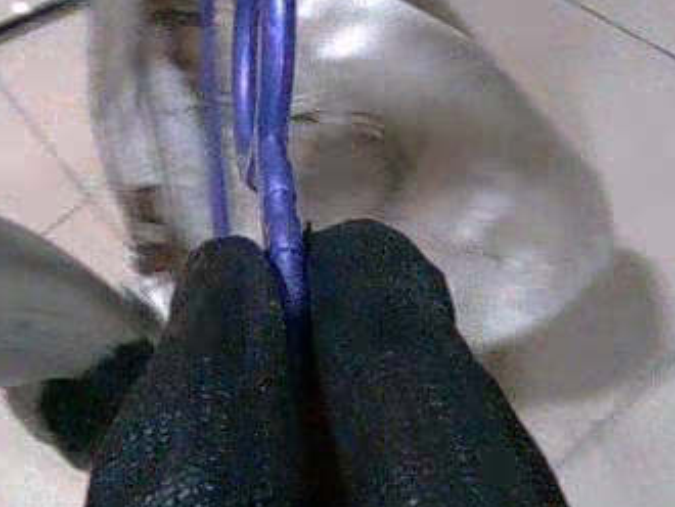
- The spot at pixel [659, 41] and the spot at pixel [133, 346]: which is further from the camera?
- The spot at pixel [659, 41].
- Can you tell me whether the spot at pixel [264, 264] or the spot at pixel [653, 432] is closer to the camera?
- The spot at pixel [264, 264].
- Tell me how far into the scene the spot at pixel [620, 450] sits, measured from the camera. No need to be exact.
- 76 centimeters.
